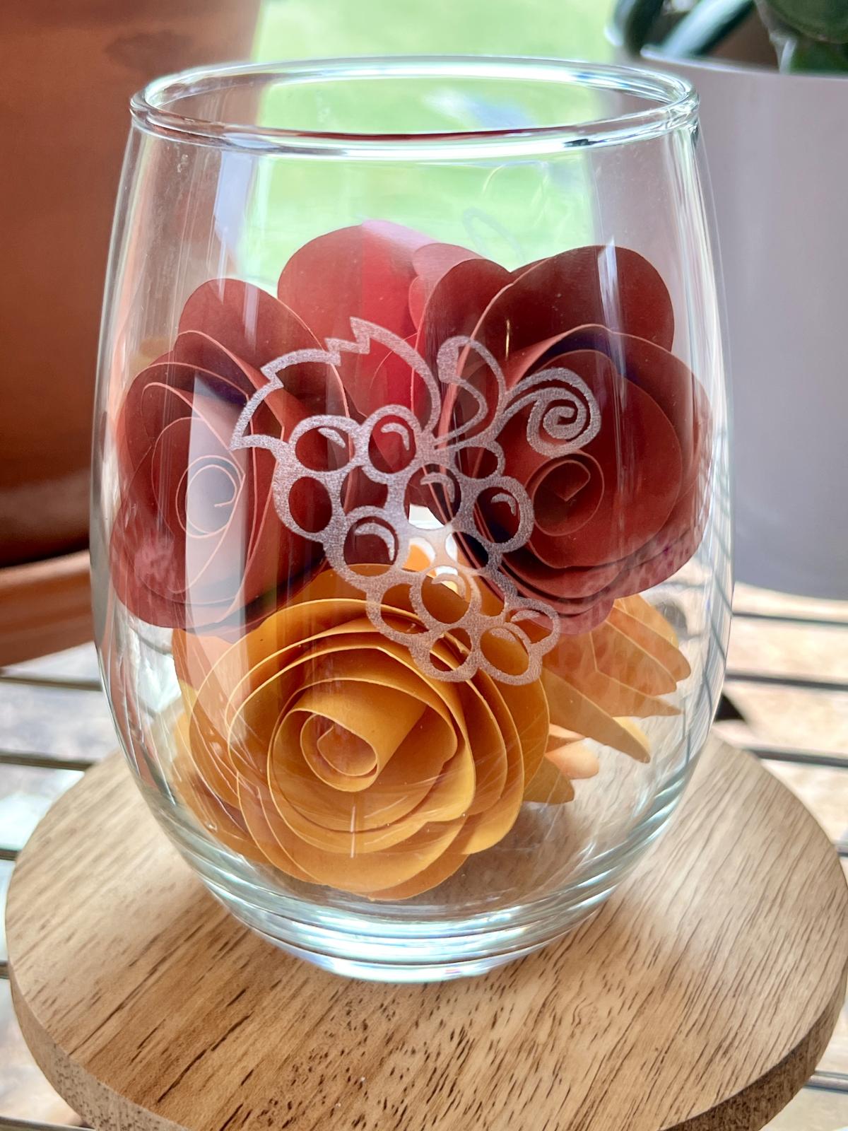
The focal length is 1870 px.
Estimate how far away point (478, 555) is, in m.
0.236
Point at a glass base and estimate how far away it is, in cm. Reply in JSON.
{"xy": [412, 925], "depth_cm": 25.7}
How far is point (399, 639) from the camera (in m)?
0.237
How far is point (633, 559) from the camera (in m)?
0.246
